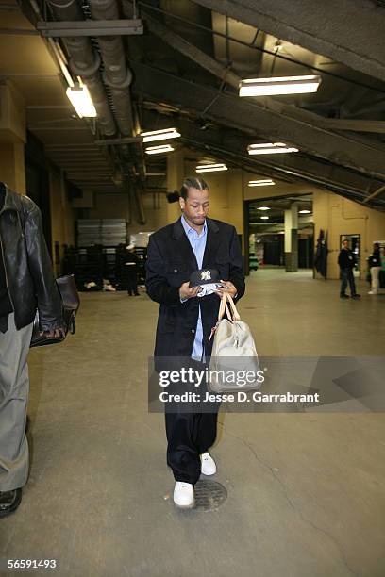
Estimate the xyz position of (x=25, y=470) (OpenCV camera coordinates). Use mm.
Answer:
(-799, 876, 1979)

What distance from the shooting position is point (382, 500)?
1954 mm

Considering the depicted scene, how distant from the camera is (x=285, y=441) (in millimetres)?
2582

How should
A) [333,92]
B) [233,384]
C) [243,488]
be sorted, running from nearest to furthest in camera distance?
1. [233,384]
2. [243,488]
3. [333,92]

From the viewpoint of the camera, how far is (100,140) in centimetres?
888

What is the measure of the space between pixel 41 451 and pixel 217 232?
65.9 inches

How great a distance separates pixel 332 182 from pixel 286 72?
12.6 feet

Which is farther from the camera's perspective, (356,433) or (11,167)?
(11,167)

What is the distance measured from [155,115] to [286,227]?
45.4ft

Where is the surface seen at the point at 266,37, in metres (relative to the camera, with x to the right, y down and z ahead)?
(1.18, -4.01, 6.59)

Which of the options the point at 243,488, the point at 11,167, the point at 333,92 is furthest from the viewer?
the point at 333,92

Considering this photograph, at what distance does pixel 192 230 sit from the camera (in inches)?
81.6

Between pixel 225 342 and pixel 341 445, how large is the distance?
1.31 meters

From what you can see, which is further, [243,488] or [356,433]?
[356,433]

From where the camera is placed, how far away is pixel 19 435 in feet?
6.34

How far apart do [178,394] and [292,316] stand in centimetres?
573

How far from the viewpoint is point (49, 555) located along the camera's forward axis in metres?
1.61

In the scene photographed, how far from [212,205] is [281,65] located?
1094cm

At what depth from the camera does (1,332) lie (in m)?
1.91

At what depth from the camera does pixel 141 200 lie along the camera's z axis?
1652 centimetres

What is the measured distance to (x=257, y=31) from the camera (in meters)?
6.28

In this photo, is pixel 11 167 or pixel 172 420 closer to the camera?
pixel 172 420

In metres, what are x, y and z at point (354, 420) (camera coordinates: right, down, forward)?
(1.14, 0.93, 2.90)
